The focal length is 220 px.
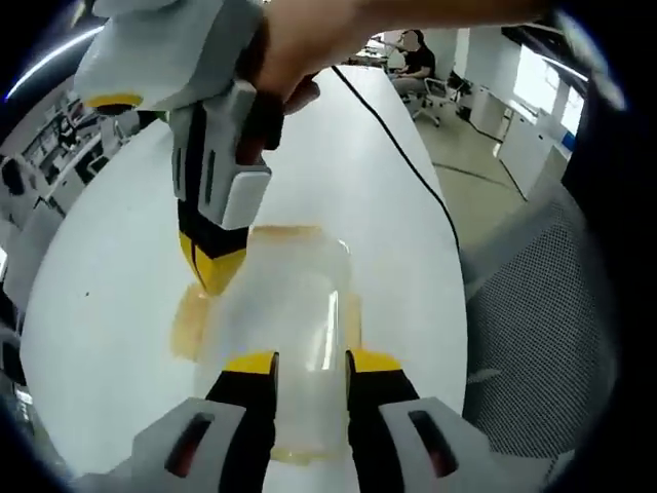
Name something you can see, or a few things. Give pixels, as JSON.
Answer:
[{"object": "white table", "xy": [113, 257]}, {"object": "clear container", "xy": [293, 308]}]

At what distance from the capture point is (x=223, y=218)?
0.297 feet

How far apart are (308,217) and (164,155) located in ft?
1.61

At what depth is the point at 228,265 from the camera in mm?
119

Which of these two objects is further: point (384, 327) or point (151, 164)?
point (151, 164)

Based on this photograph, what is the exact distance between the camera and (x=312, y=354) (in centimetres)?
19.1

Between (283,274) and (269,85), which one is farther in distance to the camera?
(283,274)

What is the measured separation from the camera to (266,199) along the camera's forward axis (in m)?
0.31

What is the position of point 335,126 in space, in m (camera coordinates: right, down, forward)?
(0.032, -0.281, 0.446)

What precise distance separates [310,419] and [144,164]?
27.70 inches

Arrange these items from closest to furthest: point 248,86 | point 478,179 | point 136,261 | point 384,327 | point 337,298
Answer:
point 248,86
point 384,327
point 337,298
point 136,261
point 478,179

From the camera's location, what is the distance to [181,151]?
0.328ft

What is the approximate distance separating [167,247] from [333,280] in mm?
249

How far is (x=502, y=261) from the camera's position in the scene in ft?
0.63

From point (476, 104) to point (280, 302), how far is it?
3980mm

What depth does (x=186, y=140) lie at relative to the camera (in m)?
0.09

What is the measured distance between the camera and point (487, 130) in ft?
7.87

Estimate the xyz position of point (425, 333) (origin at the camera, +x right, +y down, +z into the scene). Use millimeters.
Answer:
(108, 88, 196)
